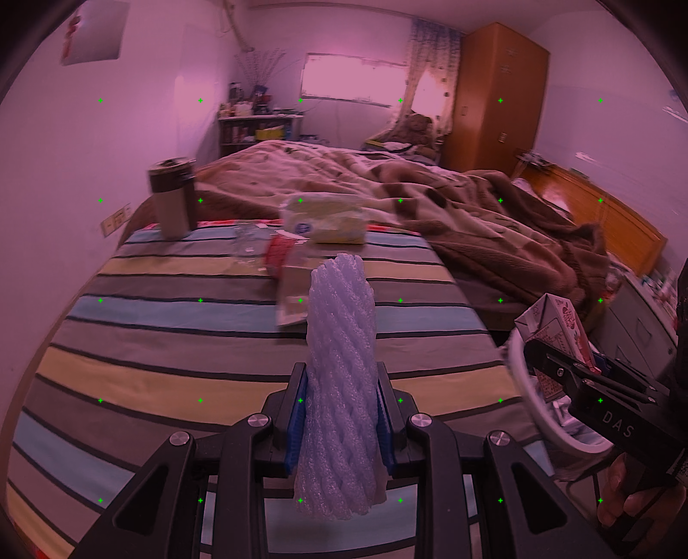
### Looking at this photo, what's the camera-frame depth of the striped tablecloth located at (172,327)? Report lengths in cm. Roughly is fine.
25

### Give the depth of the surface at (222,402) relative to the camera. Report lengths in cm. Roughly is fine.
20

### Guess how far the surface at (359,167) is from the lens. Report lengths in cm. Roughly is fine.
105

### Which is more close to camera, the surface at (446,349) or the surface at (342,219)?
surface at (446,349)

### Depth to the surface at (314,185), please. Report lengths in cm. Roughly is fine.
78

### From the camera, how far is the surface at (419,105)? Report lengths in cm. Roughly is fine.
196

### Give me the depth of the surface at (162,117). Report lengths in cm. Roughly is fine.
106

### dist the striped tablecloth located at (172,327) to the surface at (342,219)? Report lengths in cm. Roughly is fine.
29

